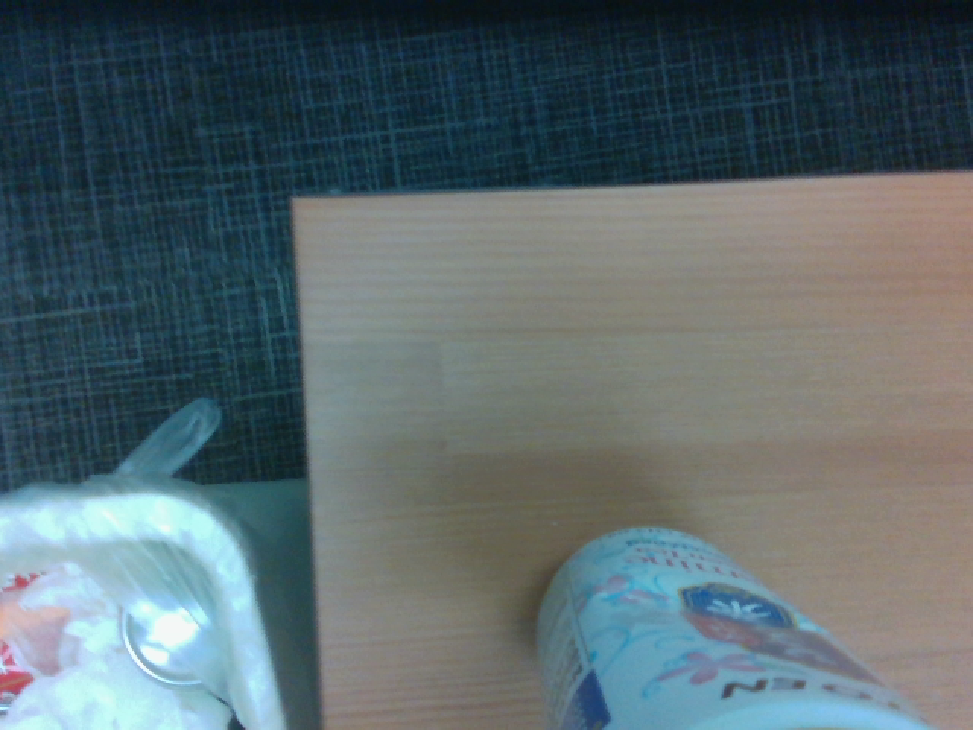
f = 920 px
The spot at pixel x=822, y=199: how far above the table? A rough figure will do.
0.00 m.

